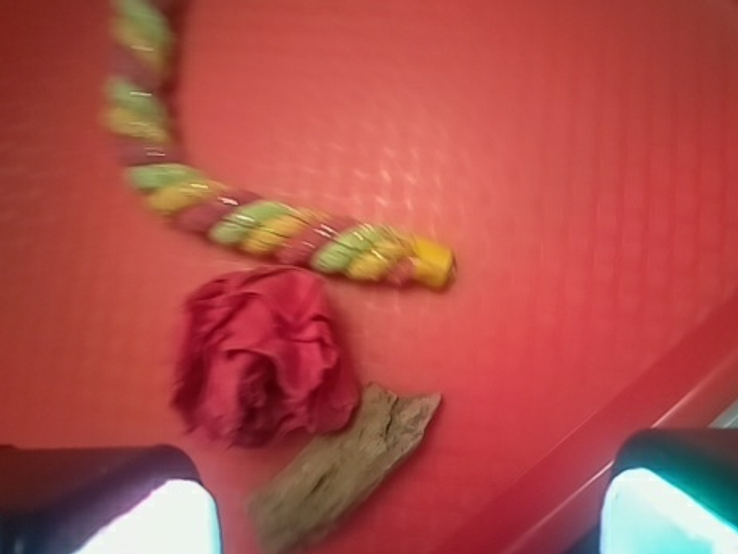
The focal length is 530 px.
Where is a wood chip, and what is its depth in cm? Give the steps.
Location: (334, 475)
Endpoints: (261, 544), (412, 397)
Size in pixels = √((412 − 261)² + (544 − 397)²) = 211 px
Actual size ≈ 5.9 cm
Distance from the camera = focal length × actual size / size in pixels = 530 × 5.9 / 211 = 14.8 cm
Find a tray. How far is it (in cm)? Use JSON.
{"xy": [602, 94], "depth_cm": 16.3}
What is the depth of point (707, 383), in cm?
14.0
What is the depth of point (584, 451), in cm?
14.4
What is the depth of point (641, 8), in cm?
16.5
